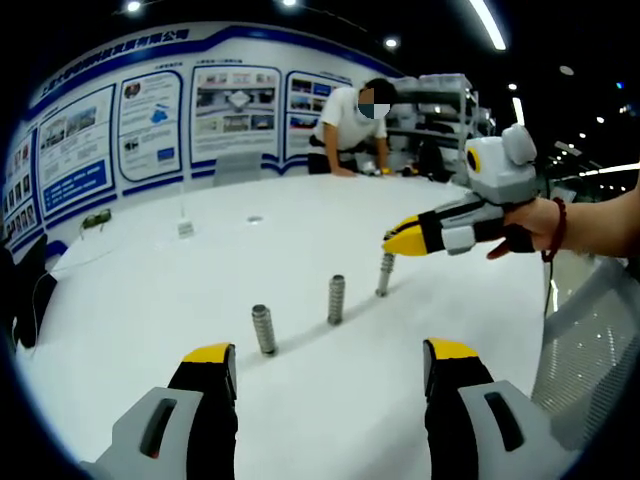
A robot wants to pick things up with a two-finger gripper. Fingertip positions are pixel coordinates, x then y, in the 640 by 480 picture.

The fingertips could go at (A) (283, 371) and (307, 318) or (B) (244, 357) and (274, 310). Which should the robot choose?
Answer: B

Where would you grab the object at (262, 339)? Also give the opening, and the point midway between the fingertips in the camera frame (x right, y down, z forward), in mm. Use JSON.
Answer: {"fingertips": [[245, 337], [286, 329]], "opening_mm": 37, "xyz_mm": [-52, 77, 168]}

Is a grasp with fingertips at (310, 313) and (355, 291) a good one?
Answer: Yes

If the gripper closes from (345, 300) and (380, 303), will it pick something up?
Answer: No

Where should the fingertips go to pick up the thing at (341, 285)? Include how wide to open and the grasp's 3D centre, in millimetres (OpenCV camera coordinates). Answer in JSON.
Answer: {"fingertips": [[317, 300], [353, 303]], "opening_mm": 37, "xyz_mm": [10, 58, 210]}

